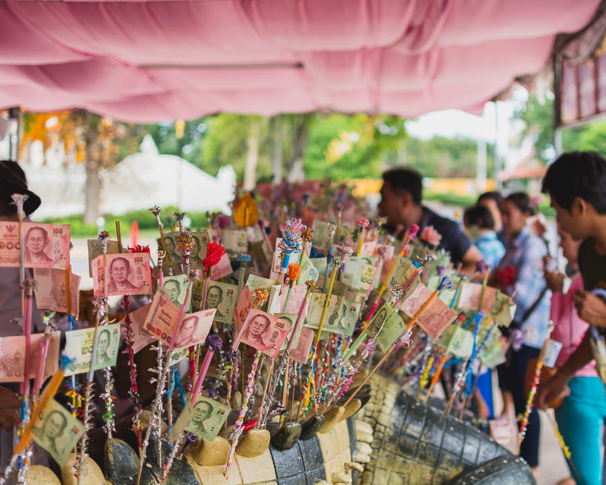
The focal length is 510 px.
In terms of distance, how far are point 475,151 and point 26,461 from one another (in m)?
45.0

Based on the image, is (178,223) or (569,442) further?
(569,442)

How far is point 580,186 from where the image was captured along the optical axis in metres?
1.85

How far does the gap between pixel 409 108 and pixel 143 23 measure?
3.21 meters

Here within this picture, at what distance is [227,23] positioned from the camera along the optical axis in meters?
2.11

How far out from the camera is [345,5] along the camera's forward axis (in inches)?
76.4

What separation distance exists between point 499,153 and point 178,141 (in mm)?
6218

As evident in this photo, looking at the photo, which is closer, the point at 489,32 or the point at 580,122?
the point at 489,32

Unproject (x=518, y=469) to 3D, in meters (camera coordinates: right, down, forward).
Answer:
(0.72, 0.76, 1.71)

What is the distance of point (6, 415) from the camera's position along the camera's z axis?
1325 millimetres

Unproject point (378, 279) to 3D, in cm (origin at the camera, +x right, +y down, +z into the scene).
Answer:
(25, 13, 170)

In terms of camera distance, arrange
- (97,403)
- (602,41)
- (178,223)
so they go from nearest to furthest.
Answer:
(178,223)
(97,403)
(602,41)

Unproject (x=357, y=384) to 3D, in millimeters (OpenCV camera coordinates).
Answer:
(180, 464, 1667)

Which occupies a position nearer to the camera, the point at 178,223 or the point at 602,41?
the point at 178,223

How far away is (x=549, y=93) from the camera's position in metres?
3.72

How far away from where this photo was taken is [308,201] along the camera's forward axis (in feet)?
10.4

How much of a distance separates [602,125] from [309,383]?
753 cm

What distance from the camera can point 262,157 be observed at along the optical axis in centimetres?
2086

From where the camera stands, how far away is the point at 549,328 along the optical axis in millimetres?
2133

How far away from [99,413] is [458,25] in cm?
208

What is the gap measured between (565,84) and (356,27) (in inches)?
80.1

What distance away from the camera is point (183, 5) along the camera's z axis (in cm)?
196

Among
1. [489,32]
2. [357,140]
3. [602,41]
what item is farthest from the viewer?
[357,140]
